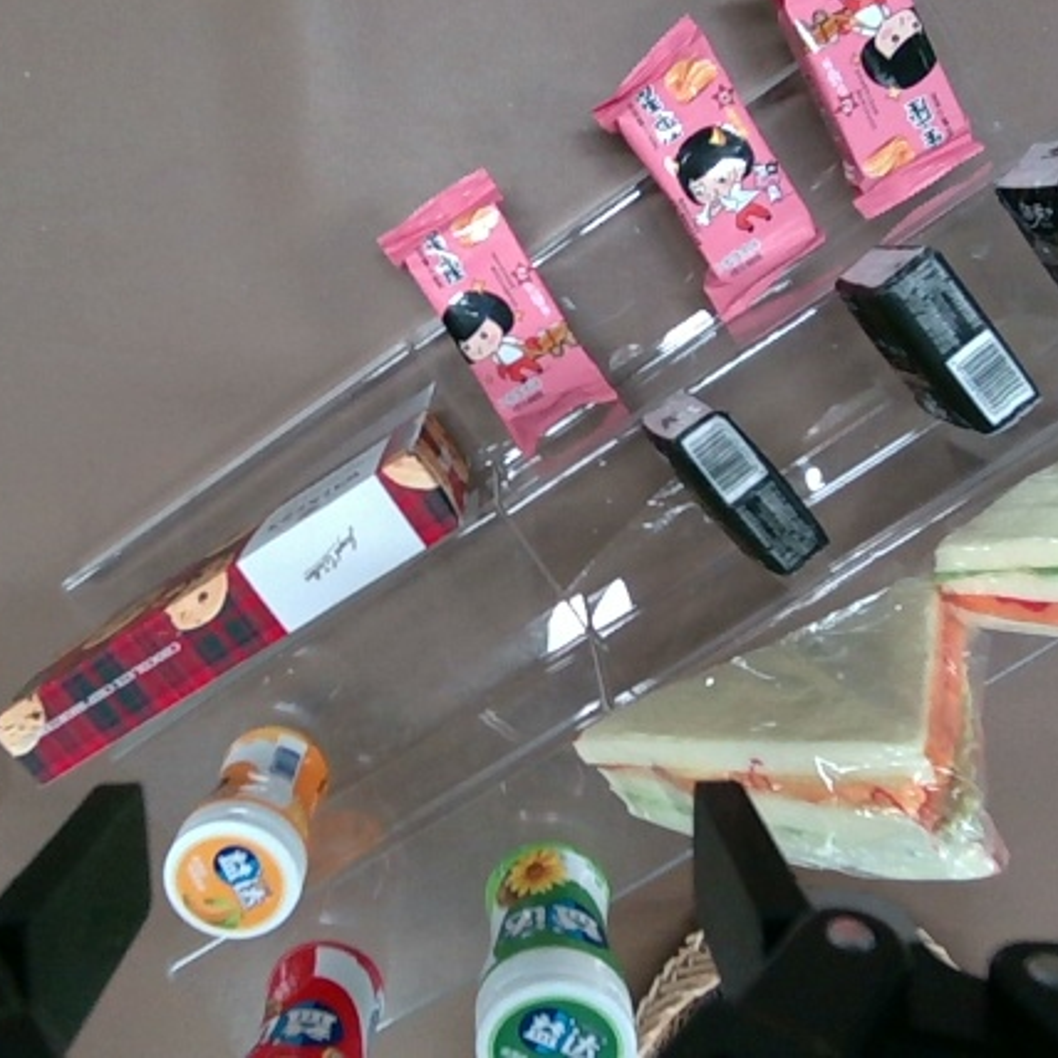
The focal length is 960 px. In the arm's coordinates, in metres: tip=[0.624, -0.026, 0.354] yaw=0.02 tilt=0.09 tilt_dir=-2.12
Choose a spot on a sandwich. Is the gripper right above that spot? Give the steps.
Sandwich: pixel (813, 737)
Where the gripper would land: (506, 426)
Error right in the image ≈ 0.105 m
Error up in the image ≈ -0.065 m
Image right, in the arm's axes = (cos(yaw), sin(yaw)) = (cos(0.02), sin(0.02)) = (1.000, 0.020)
Image up, in the arm's axes = (-sin(yaw), cos(yaw)) = (-0.020, 1.000)
Move = error right · image right + error up · image up = 0.105 · (1.000, 0.020) + (-0.065) · (-0.020, 1.000) = (0.106, -0.063) m
Goal = tip + move = (0.624, -0.026) + (0.106, -0.063) = (0.730, -0.089) m
Distance to move = √(0.106² + (-0.063)²) = 0.123 m
Lined up (within 0.02 m)? 0.123 ≥ 0.02, so no
